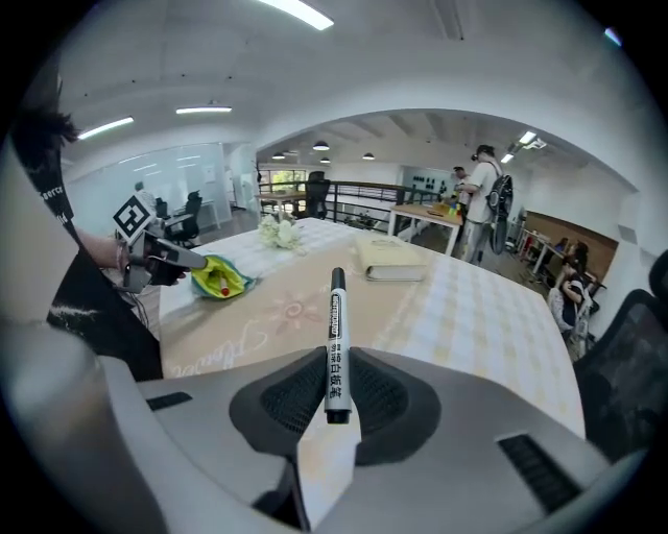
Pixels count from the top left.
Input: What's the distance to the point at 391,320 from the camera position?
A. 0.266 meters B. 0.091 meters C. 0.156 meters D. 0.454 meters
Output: A
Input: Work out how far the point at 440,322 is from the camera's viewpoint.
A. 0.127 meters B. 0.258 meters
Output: B
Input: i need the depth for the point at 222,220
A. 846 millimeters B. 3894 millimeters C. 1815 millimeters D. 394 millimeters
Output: B
